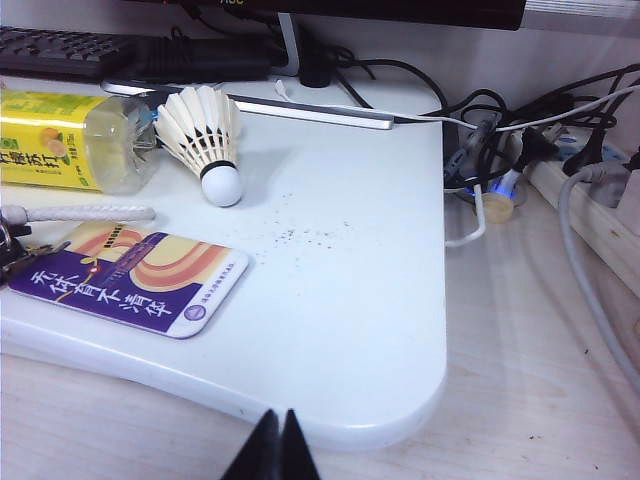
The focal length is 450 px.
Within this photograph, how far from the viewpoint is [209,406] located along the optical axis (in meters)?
0.204

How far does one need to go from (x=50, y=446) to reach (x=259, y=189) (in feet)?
0.644

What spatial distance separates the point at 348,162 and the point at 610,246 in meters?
0.218

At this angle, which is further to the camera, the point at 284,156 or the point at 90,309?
the point at 284,156

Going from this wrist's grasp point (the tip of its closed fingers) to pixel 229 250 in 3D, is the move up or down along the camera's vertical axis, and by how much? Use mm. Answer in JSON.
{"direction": "up", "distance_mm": 30}

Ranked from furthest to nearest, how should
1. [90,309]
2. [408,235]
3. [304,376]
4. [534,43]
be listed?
[534,43]
[408,235]
[90,309]
[304,376]

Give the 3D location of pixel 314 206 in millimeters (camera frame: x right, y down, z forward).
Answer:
(-8, -22, 316)

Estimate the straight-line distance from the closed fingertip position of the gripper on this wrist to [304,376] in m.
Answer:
0.108

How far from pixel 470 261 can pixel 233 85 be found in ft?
1.086

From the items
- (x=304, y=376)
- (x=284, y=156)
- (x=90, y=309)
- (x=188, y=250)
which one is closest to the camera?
(x=304, y=376)

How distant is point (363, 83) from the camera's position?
21.41 inches

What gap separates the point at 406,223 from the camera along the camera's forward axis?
0.304 m

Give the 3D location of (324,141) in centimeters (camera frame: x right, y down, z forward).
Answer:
(-0.1, -8.7, 40.6)

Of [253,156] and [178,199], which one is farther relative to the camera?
[253,156]

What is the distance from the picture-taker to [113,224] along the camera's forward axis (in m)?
0.279

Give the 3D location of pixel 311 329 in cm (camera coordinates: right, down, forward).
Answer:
(-0.7, 4.5, 22.4)

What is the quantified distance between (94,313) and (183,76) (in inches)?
14.32

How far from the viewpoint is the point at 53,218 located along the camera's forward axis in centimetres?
25.8

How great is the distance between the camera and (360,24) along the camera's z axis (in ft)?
1.770

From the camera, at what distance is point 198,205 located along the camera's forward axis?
1.020ft

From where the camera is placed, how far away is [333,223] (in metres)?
0.301

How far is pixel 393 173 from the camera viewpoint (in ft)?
1.190

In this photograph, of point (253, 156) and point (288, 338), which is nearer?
point (288, 338)

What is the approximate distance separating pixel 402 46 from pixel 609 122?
244 millimetres

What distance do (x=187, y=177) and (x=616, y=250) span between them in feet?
1.098

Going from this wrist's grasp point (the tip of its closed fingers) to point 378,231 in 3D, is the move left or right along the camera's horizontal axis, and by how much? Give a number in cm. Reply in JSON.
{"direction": "right", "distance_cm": 4.3}

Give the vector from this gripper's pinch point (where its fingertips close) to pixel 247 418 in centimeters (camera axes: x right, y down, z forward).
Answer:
(-2.5, 4.1, 10.1)
